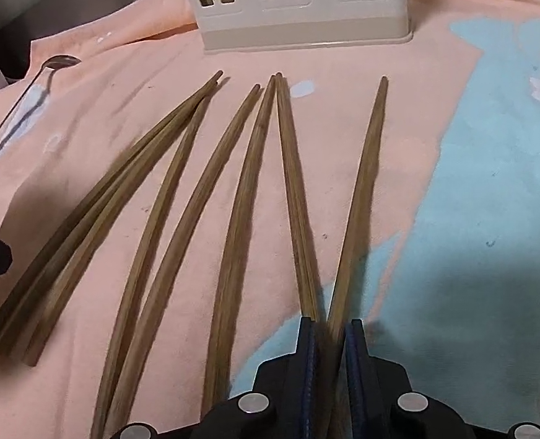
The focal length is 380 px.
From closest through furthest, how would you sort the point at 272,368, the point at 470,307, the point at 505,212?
the point at 272,368, the point at 470,307, the point at 505,212

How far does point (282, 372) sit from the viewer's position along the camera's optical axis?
90 millimetres

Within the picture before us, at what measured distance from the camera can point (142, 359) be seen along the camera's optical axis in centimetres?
14.4

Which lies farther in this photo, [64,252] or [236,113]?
[236,113]

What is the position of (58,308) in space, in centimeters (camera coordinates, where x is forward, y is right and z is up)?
(17.6, -11.3, -4.5)

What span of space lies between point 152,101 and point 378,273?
23.7 cm

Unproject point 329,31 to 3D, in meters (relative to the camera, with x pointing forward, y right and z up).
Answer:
(0.279, 0.043, 0.152)

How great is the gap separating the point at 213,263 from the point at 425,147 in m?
0.12

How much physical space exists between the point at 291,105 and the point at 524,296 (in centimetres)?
17.6

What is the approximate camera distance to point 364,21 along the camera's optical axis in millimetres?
264

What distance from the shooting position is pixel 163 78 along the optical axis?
319 mm

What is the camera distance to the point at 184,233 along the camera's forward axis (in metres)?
0.18

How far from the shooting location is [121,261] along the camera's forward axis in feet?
0.60

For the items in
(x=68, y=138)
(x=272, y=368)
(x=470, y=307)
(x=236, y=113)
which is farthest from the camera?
(x=68, y=138)

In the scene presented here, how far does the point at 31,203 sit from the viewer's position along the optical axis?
0.25 metres

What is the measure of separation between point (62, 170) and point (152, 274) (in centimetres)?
15.4

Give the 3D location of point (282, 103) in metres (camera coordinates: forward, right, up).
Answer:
(0.235, 0.007, 0.073)

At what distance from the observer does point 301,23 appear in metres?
0.28

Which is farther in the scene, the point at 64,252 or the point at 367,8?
the point at 367,8

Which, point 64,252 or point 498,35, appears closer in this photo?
point 64,252

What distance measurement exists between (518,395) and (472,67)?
221mm

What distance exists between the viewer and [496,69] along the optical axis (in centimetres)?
22.0

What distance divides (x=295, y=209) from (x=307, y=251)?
0.02 m
